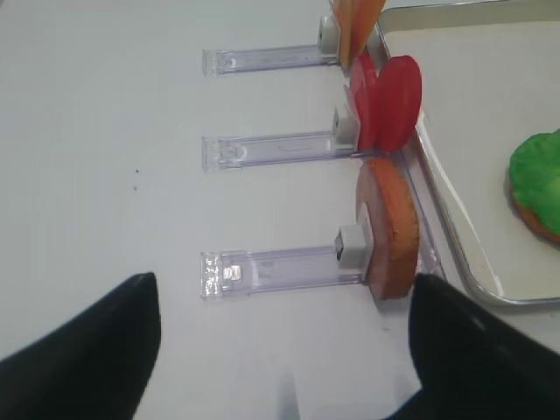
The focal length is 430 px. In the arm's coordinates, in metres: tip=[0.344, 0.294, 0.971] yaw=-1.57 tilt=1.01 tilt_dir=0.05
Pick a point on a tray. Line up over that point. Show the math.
Tray: at (486, 56)
Going straight down, the gripper lands at: (301, 410)
Offset right in the picture ≈ 0.200 m
Offset up in the picture ≈ 0.320 m
Picture right, in the arm's axes = (cos(yaw), sin(yaw)) = (cos(-1.57), sin(-1.57)) = (0.001, -1.000)
Picture up, in the arm's axes = (-sin(yaw), cos(yaw)) = (1.000, 0.001)
Move = offset right · picture right + offset up · picture up = 0.200 · (0.001, -1.000) + 0.320 · (1.000, 0.001) = (0.320, -0.200) m
Target = tip + move = (0.344, 0.294) + (0.320, -0.200) = (0.664, 0.094) m
Distance to move = √(0.320² + (-0.200)²) = 0.377 m
Lined up before the move (within 0.02 m)? 0.377 ≥ 0.02, so no
